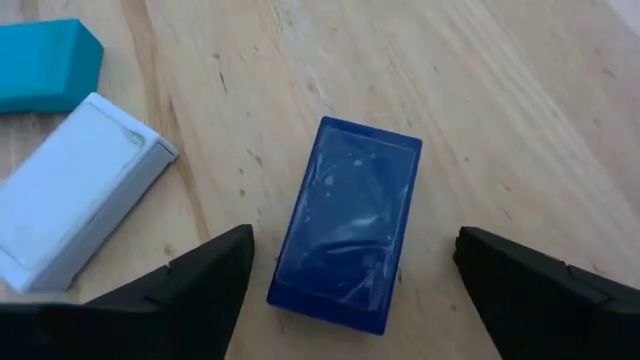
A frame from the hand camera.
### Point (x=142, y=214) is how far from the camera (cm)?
11.6 centimeters

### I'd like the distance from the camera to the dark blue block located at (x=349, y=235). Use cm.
9.4 centimeters

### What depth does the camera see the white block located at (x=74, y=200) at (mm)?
103 millimeters

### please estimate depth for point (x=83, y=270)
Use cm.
11.0 centimeters

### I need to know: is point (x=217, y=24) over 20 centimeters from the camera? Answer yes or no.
No

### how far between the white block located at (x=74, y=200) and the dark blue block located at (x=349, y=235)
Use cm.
8.8 centimeters

